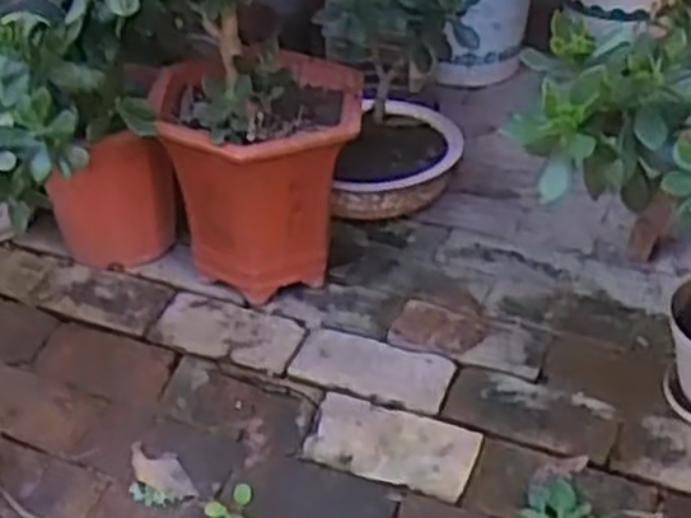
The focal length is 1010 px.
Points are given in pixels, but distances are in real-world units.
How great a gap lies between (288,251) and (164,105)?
1.017 ft

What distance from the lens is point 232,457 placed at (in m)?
1.436

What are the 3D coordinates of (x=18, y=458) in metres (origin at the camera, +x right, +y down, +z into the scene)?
(-0.483, 0.295, 1.469)

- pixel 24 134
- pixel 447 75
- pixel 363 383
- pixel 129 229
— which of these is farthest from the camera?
pixel 447 75

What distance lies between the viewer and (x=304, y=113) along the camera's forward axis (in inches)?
62.20

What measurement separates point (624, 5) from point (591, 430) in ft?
4.339

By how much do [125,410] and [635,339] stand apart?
2.566 ft

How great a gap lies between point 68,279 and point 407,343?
0.603m

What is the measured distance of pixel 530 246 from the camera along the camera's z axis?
5.775ft

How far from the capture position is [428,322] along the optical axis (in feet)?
5.203

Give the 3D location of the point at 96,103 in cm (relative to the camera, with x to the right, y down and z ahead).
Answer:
(-35.8, -22.3, 144.4)

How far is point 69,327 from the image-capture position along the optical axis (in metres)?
1.651

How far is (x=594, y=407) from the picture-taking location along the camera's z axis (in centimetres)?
143.1

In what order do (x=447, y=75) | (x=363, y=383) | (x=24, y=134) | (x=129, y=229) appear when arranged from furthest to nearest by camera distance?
(x=447, y=75) > (x=129, y=229) > (x=363, y=383) > (x=24, y=134)

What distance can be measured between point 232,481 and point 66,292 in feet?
1.632

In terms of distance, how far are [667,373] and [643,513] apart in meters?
0.259

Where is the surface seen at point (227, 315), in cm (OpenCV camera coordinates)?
(-19.2, 9.1, 163.1)

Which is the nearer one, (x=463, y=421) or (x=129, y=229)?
(x=463, y=421)

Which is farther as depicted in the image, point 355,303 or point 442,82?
point 442,82

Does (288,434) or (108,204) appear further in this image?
(108,204)

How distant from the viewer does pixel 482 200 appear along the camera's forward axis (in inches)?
74.23

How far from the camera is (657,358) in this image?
150.6 cm

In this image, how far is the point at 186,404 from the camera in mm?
1502
